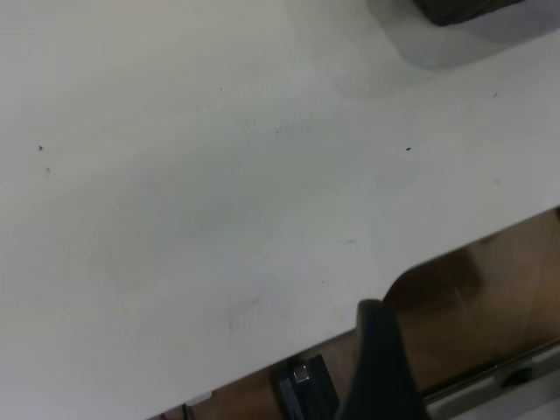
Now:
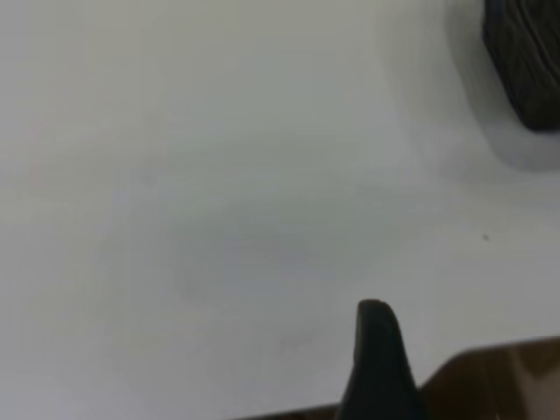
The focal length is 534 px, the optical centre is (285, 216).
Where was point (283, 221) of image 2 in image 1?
[203, 181]
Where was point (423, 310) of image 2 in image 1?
[363, 239]
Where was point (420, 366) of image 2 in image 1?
[370, 295]
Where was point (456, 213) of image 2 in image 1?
[377, 131]
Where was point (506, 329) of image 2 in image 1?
[445, 238]
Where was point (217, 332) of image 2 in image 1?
[162, 312]
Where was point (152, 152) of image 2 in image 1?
[41, 136]
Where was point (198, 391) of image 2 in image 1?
[157, 376]
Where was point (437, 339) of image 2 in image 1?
[381, 264]
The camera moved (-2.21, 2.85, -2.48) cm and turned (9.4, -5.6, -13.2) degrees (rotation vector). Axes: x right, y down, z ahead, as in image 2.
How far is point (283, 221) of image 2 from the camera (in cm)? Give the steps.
In image 1: (203, 181)
Lens distortion: small
Without the rotation = (203, 181) rotated by (-9.4, 5.6, 13.2) degrees = (255, 256)
Disparity in y = 256 - 221 = 35 px
Pixels from centre = 256 - 216 = 40 px
Depth = (focal length * move down - pixels from centre * move ahead) / disparity = (534 * 2.85 - 40 * (-2.48)) / 35 = (1521.9 - (-99.2)) / 35 = 1621.1 / 35 = 46.3 cm
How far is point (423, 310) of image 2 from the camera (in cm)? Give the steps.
In image 1: (363, 239)
Lens distortion: small
Without the rotation = (363, 239) rotated by (-9.4, 5.6, 13.2) degrees = (401, 353)
Disparity in y = 353 - 310 = 43 px
Pixels from centre = 353 - 216 = 137 px
Depth = (focal length * move down - pixels from centre * move ahead) / disparity = (534 * 2.85 - 137 * (-2.48)) / 43 = (1521.9 - (-339.76)) / 43 = 1861.66 / 43 = 43.3 cm
